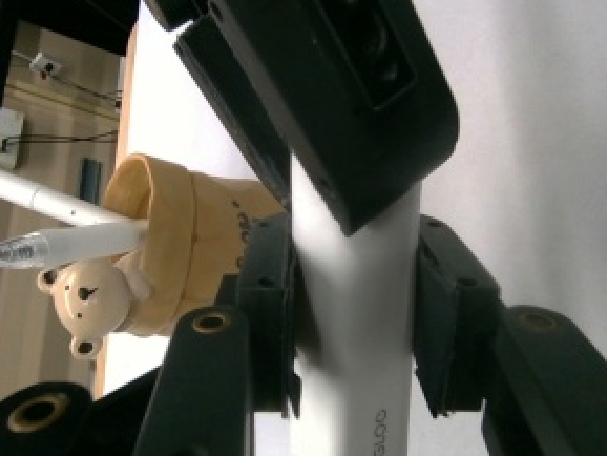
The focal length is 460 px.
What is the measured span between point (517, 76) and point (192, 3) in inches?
4.36

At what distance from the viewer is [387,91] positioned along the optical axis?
5.3 centimetres

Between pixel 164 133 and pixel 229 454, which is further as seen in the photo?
pixel 164 133

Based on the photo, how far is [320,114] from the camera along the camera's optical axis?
0.051m

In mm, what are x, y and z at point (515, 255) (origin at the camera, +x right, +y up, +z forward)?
(66, -8, 142)

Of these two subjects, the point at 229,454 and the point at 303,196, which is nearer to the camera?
the point at 229,454

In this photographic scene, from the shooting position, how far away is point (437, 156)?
0.058 m

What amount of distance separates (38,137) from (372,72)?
63.15 inches

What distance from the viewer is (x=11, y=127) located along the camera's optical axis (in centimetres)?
133.8

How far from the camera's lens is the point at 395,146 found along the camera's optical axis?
54mm

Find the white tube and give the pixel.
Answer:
(356, 320)

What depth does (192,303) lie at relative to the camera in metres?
0.178

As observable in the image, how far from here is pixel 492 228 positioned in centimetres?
14.9

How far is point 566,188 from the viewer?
0.438 ft

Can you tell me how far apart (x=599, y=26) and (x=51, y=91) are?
165.5cm

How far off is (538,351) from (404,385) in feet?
0.093

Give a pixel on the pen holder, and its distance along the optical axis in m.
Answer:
[177, 246], 0.173 m

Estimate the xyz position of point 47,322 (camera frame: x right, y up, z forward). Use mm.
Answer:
(-726, -268, 1273)

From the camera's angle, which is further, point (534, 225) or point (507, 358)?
point (534, 225)
